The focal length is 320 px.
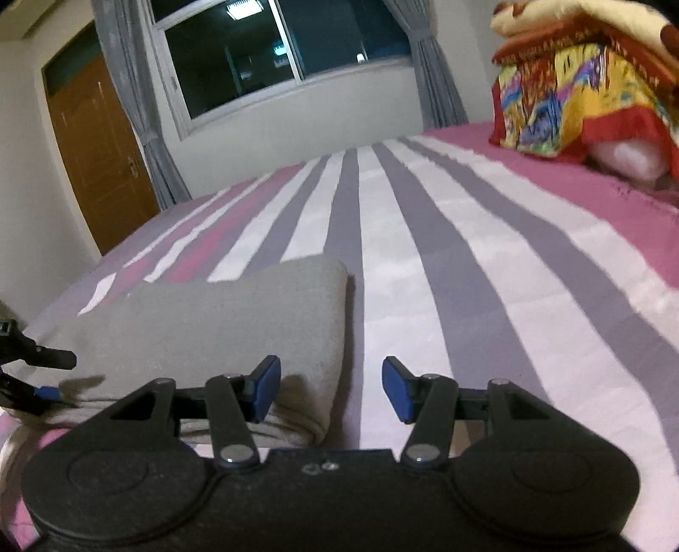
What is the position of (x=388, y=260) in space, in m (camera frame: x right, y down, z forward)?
(0.057, -0.029, 0.323)

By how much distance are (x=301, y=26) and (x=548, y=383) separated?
2.256 m

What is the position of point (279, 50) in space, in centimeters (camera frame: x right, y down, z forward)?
(-35.2, -155.1, 159.8)

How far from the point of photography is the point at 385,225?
40.1 centimetres

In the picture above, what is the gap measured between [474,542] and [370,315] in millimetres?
225

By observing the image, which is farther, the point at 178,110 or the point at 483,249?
the point at 178,110

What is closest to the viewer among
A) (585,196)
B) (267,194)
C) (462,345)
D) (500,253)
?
(462,345)

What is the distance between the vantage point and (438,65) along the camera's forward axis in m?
1.539

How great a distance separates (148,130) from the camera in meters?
1.577

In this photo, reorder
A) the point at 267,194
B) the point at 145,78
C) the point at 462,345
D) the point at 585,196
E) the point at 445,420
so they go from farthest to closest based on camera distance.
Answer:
the point at 145,78
the point at 267,194
the point at 585,196
the point at 462,345
the point at 445,420

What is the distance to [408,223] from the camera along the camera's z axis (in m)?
0.390

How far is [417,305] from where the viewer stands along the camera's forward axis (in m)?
0.252

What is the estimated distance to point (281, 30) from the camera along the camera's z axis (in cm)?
152.1

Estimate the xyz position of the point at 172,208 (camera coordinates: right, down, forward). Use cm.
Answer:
(-73.9, -36.9, 128.4)

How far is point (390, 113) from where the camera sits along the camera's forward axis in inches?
70.24

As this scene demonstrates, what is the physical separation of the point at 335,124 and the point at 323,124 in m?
0.078

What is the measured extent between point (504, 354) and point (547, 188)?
14.28 inches

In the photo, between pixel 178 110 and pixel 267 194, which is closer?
pixel 267 194

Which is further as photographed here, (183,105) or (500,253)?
(183,105)

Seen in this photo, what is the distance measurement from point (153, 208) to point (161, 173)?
32.1 centimetres

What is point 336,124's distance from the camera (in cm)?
181.2

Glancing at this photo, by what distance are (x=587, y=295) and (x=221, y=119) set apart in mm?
2130

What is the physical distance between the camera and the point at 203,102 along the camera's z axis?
1.723 meters
